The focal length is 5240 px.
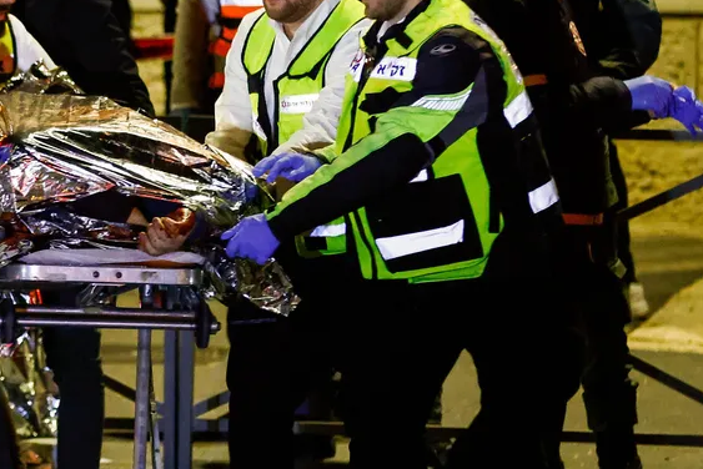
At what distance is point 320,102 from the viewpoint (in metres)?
14.8

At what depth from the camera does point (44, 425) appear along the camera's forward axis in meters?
17.3

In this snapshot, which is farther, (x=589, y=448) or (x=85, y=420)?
(x=589, y=448)

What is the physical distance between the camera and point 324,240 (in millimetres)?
14186

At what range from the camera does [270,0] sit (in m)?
15.0

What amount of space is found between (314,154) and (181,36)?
4.26 meters

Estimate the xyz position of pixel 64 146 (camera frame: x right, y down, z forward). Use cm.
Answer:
(-73, -22, 1326)

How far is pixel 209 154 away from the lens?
13509 millimetres

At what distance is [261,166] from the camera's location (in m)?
14.2

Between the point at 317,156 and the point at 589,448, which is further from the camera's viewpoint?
the point at 589,448

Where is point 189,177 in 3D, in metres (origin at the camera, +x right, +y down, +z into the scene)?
(-0.41, -0.14, 13.33)

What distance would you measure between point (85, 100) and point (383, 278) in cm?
98

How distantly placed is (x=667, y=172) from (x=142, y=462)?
1179 cm

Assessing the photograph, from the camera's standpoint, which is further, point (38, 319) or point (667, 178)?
point (667, 178)

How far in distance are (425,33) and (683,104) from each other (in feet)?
8.92

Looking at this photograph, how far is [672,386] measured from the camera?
16.5 m

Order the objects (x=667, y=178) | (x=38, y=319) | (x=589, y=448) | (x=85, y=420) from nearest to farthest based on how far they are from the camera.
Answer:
(x=38, y=319)
(x=85, y=420)
(x=589, y=448)
(x=667, y=178)

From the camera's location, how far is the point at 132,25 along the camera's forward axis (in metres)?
24.2

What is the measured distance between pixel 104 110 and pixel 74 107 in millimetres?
110

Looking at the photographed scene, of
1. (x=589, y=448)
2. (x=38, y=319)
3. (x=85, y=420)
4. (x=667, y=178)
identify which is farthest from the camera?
(x=667, y=178)

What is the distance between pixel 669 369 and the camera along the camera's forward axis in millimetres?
20074

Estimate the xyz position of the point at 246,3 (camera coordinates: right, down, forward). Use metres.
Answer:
(-0.37, -0.81, 18.28)

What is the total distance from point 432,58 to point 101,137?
890 mm
